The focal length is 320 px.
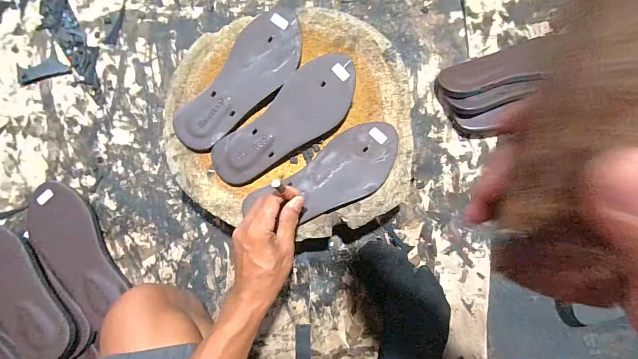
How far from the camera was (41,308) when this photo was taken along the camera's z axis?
18.27 inches

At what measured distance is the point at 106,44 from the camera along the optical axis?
1.887 feet

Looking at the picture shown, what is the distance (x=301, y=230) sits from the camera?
0.455 m

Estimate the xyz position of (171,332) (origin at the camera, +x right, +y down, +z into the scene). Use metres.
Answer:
(-0.180, 0.186, 0.392)

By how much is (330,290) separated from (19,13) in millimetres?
752

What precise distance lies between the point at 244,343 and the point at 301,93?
32.6 cm

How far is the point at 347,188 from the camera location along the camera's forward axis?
0.461 m

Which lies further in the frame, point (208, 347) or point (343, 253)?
point (343, 253)

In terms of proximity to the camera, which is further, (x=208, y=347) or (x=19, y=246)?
(x=19, y=246)

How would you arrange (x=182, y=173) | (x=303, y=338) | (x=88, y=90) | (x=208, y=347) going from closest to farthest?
(x=208, y=347)
(x=182, y=173)
(x=303, y=338)
(x=88, y=90)

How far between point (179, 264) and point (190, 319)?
5.00 inches

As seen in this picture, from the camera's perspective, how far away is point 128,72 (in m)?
0.568

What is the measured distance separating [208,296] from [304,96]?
350mm

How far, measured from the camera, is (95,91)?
1.852 ft

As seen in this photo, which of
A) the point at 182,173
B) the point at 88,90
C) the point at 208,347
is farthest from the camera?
the point at 88,90

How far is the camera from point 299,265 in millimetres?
517

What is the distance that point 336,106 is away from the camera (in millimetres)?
472

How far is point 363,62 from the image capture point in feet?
1.608

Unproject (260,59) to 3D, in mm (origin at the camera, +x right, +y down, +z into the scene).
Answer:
(-85, -177, 473)

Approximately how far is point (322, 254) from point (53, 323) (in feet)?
1.322

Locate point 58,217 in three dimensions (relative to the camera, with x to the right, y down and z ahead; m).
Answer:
(-0.415, 0.060, 0.510)

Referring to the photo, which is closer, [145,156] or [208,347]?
[208,347]

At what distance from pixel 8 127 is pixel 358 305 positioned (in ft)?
2.222
